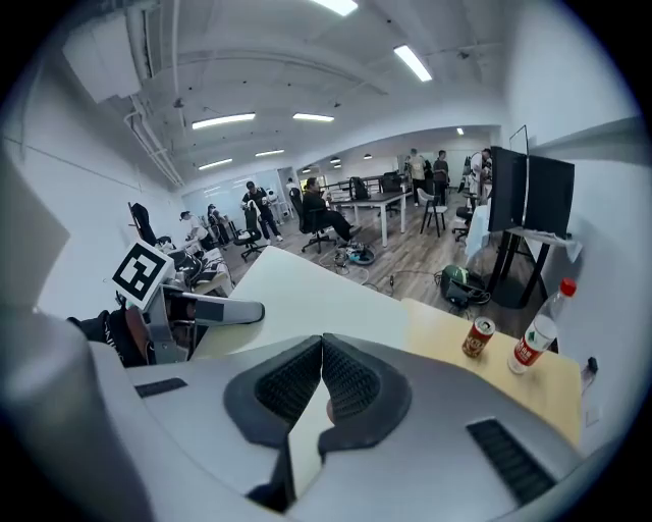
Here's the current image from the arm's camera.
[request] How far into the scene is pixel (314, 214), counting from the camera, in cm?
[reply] 253.2 cm
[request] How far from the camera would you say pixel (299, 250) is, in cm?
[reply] 301.8 cm
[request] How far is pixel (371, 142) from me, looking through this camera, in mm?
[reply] 3851 mm
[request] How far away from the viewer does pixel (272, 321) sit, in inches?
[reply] 6.8 in
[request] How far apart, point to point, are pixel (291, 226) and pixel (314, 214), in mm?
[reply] 2588 mm
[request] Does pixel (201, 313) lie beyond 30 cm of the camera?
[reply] No
